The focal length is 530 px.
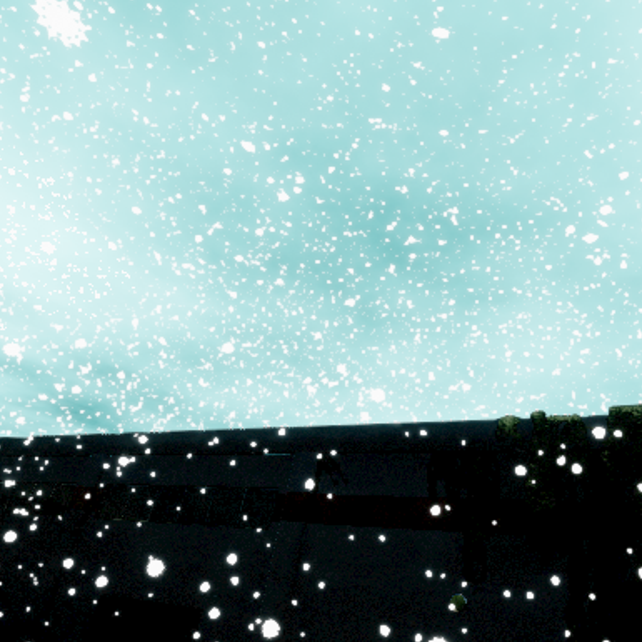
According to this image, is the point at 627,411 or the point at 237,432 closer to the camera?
the point at 627,411

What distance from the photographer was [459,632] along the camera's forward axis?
13.8 m

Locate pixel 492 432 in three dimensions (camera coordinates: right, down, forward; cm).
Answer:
(544, 358, 1618)

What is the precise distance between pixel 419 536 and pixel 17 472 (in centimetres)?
2134

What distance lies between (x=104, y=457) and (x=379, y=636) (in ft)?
49.8

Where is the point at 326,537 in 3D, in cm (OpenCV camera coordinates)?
(24, 721, 1732)

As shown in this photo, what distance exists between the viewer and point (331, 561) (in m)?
16.8

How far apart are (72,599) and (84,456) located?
6.44 m

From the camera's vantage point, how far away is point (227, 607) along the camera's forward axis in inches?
698

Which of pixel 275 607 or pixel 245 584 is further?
pixel 245 584

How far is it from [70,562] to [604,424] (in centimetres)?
1379

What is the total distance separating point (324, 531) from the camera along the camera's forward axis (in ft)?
57.3

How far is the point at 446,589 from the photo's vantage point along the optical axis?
47.9 ft

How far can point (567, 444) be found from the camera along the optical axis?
14.8 meters

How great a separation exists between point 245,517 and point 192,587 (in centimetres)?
321

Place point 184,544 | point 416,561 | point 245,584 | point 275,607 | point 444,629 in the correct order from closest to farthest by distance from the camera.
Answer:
point 444,629 < point 416,561 < point 275,607 < point 245,584 < point 184,544

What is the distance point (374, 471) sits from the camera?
1775 cm

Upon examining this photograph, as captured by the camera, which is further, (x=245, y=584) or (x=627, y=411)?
(x=245, y=584)

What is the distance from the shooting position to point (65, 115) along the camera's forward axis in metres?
10.3

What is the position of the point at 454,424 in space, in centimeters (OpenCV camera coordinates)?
(442, 346, 1697)

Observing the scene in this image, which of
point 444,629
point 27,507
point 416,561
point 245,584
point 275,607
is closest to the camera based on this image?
point 444,629

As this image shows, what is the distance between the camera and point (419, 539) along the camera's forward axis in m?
15.7

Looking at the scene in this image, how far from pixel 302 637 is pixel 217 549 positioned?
4732 millimetres
